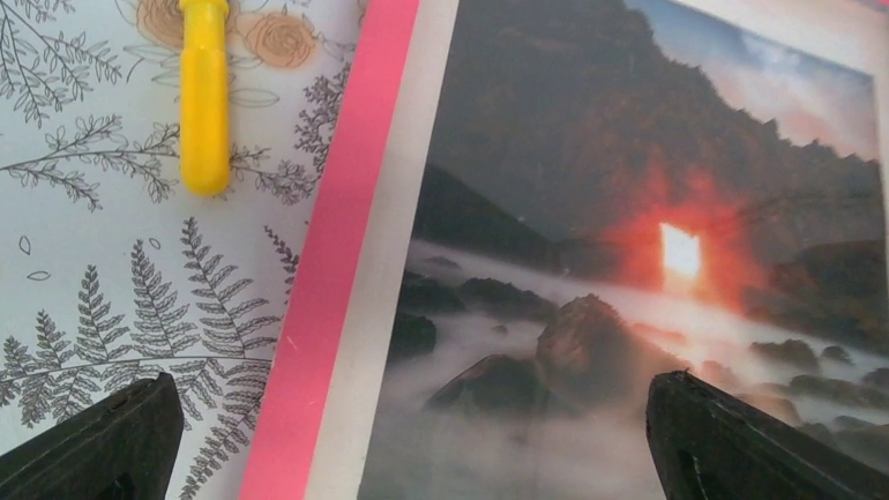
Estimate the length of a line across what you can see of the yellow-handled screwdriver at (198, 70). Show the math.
Actual span ≈ 1.7 cm
Edge pixels: (181, 70), (227, 70)
Span in the image = 227 − 181 = 46 px
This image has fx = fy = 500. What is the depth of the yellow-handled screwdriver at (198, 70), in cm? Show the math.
Depth = focal length × actual span / span in the image = 500 × 1.7 / 46 = 18.5 cm
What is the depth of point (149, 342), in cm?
17.7
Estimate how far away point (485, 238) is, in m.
0.215
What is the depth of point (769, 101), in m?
0.271
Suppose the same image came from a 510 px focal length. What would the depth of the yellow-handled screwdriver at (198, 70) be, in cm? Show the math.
Depth = focal length × actual span / span in the image = 510 × 1.7 / 46 = 18.8 cm
